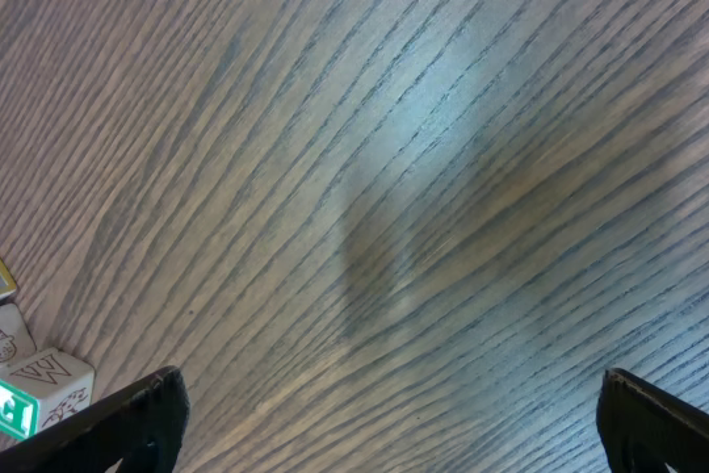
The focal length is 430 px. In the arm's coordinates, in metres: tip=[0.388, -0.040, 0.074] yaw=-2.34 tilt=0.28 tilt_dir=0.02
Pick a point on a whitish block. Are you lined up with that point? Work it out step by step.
Whitish block: pixel (4, 346)
Going straight down, the gripper lands at: (432, 274)
Error right in the image: about -0.228 m
Error up in the image: about -0.055 m
Image right, in the arm's axes = (cos(yaw), sin(yaw)) = (cos(-2.34), sin(-2.34)) = (-0.696, -0.718)
Image up, in the arm's axes = (-sin(yaw), cos(yaw)) = (0.718, -0.696)
Move = error right * image right + error up * image up = -0.228 * (-0.696, -0.718) + (-0.055) * (0.718, -0.696) = (0.119, 0.202) m
New position = tip + move = (0.388, -0.040) + (0.119, 0.202) = (0.507, 0.162) m
Distance to move = sqrt(0.119^2 + 0.202^2) = 0.234 m
Lined up (within 0.02 m)? 0.234 >= 0.02, so no
